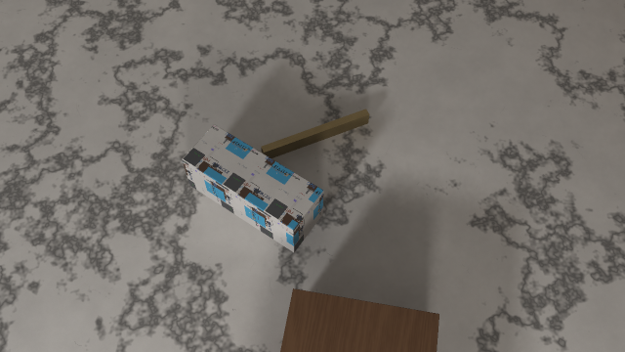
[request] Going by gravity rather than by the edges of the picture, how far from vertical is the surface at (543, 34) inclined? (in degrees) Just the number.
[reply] 90
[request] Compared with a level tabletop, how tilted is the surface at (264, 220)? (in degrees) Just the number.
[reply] 90
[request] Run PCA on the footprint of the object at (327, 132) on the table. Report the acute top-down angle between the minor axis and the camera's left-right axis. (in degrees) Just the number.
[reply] 66
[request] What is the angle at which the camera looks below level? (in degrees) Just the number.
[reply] 60
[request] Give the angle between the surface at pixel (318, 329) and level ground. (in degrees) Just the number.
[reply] 0
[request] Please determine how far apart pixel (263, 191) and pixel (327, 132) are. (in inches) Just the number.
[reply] 5.2
